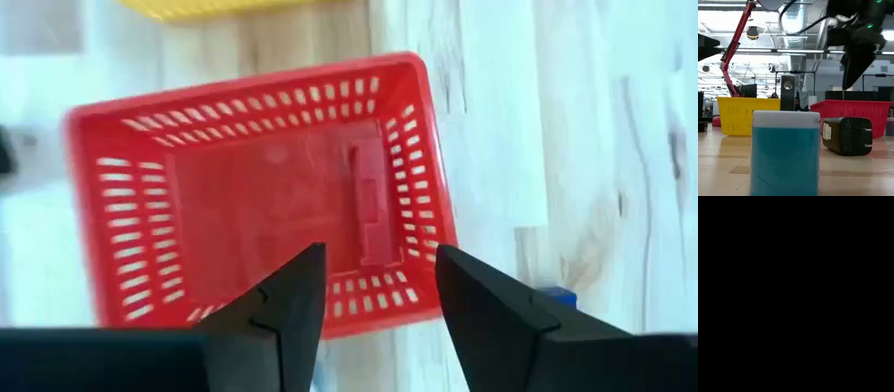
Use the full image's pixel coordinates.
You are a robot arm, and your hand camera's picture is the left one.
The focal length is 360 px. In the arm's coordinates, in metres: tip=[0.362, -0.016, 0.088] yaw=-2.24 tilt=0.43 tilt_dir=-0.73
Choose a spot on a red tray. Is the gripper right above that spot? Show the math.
Red tray: at (132, 186)
Where the gripper would land: (368, 247)
Gap right in the image ≈ -0.115 m
Gap up in the image ≈ 0.030 m
Image right, in the arm's axes = (cos(yaw), sin(yaw)) = (cos(-2.24), sin(-2.24)) = (-0.620, -0.784)
Image up, in the arm's axes = (-sin(yaw), cos(yaw)) = (0.784, -0.620)
Move = gap right × image right + gap up × image up = -0.115 × (-0.620, -0.784) + 0.030 × (0.784, -0.620) = (0.095, 0.072) m
New position = tip + move = (0.362, -0.016) + (0.095, 0.072) = (0.457, 0.056) m
Length of the move = √(0.095² + 0.072²) = 0.119 m
Lined up (within 0.02 m)? 0.119 ≥ 0.02, so no
